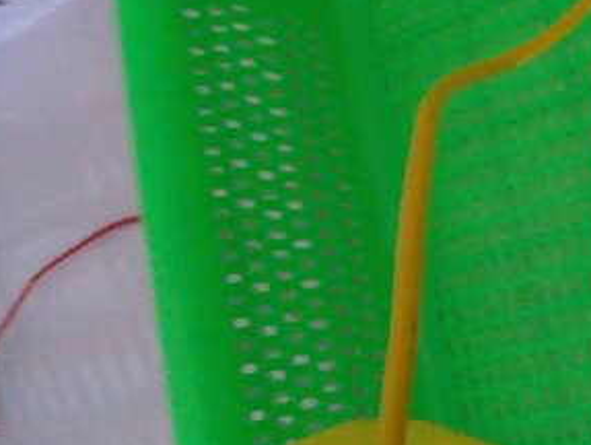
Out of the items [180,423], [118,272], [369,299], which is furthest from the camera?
[118,272]

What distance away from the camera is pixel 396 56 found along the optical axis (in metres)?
0.319

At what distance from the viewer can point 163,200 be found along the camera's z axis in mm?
261

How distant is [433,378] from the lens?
304 millimetres

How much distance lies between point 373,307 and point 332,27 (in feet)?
0.377

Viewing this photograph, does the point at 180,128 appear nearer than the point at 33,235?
Yes

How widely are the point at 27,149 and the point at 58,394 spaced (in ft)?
0.432

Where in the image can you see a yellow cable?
(416, 198)

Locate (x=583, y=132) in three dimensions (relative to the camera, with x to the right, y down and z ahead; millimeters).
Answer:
(101, -31, 274)

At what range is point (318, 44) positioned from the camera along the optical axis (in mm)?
324

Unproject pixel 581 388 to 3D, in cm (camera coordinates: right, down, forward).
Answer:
(9.8, 5.7, 27.2)

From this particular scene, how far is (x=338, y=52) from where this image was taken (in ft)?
1.072

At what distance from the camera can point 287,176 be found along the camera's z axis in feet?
0.967

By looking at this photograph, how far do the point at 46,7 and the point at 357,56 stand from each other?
209 millimetres

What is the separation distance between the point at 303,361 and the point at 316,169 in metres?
0.072

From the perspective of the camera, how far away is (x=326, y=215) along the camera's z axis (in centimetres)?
30.3

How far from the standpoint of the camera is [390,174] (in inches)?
12.45

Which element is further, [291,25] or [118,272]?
[118,272]
